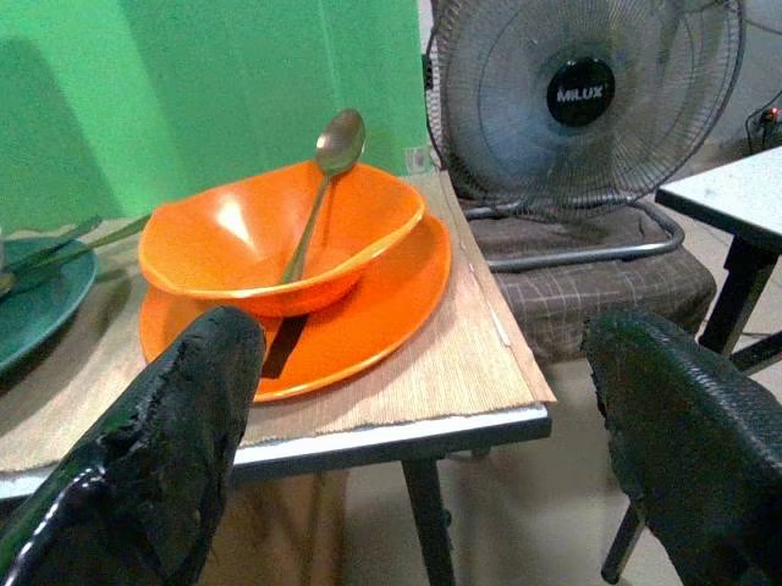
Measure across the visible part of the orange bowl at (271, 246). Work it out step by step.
Actual size ≈ 16.7 cm
Edges: (149, 281), (423, 203)
Apparent size = √((423 − 149)² + (281 − 203)²) = 285 px
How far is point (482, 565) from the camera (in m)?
0.79
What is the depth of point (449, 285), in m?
0.33
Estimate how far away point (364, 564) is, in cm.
79.8
